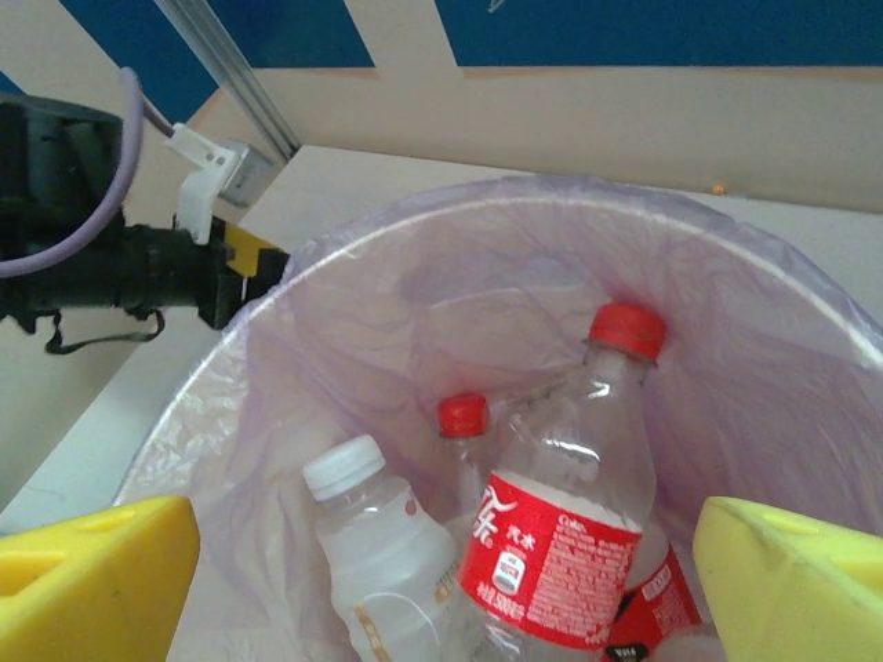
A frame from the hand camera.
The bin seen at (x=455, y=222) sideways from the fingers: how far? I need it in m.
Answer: Right by 0.004 metres
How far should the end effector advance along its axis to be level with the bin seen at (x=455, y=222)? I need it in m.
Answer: ~0.156 metres
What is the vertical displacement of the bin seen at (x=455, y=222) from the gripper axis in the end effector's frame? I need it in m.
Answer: Up by 0.010 metres
